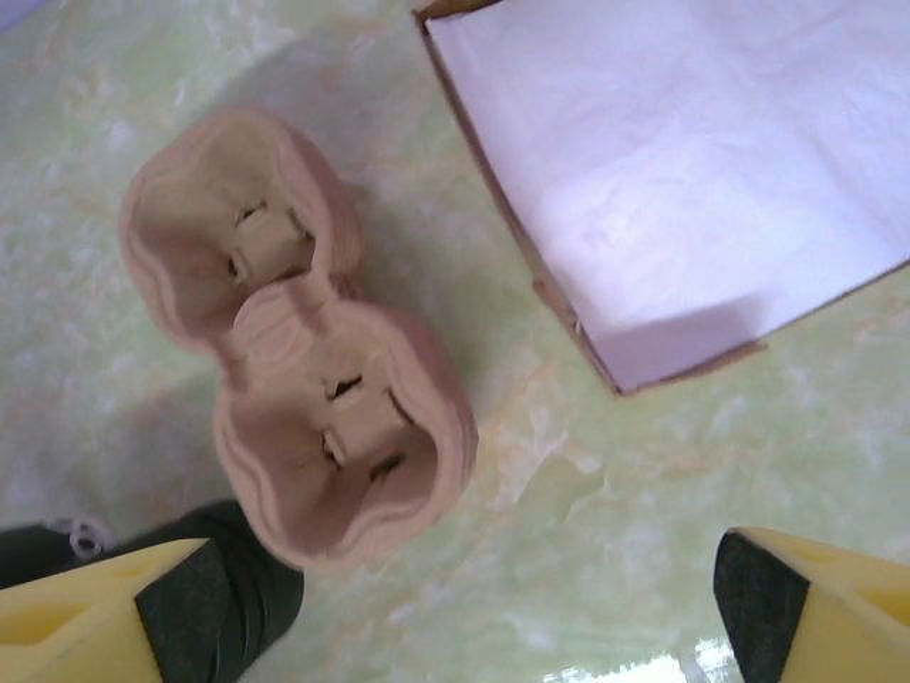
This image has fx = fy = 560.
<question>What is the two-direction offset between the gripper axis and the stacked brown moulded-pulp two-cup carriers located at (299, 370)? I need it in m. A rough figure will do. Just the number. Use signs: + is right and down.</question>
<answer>(-0.07, 0.04)</answer>
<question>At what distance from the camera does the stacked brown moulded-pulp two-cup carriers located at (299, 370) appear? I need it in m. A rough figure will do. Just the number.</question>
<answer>0.25</answer>
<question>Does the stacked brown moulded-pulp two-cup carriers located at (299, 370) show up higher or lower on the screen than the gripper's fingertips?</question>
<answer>higher</answer>
